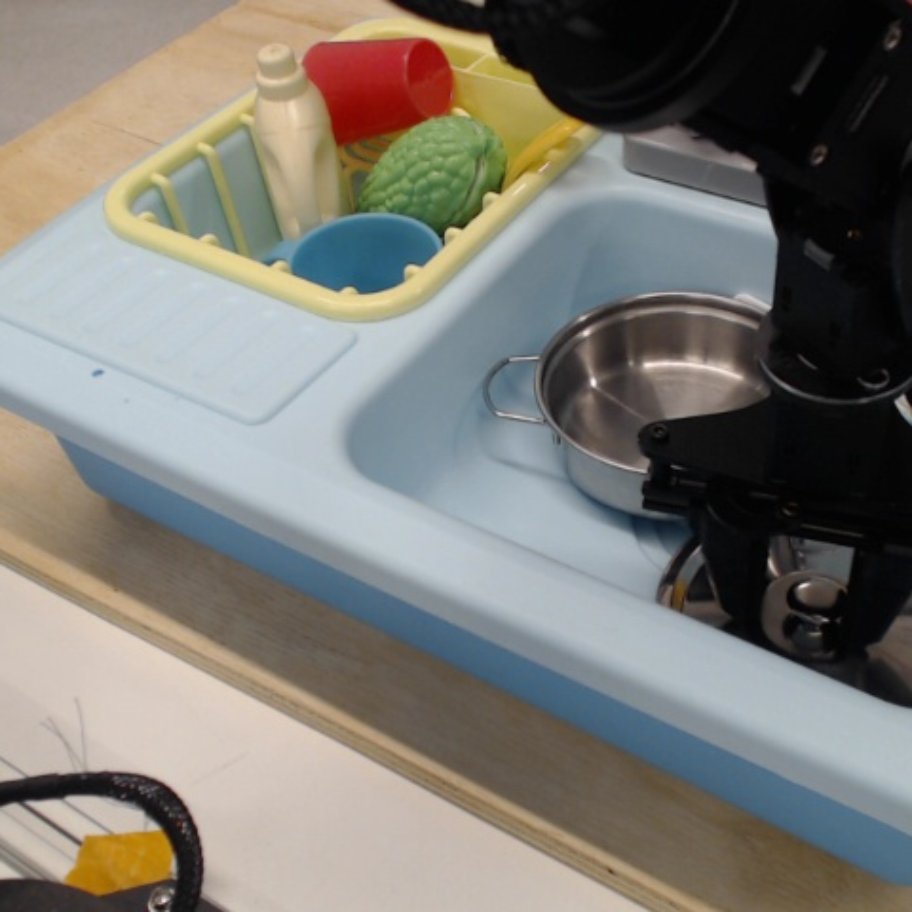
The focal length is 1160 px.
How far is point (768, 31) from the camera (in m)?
0.19
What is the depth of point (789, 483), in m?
0.31
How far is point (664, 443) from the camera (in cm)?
32.2
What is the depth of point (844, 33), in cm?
19.7
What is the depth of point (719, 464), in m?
0.32
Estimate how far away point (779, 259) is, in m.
0.27
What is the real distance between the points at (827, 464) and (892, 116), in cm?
10.8
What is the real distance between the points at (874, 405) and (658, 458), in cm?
7.1
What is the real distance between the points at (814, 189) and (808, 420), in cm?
8.6
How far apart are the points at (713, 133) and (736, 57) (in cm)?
1.4
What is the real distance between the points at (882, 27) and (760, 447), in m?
0.14
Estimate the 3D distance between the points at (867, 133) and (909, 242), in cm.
2.9
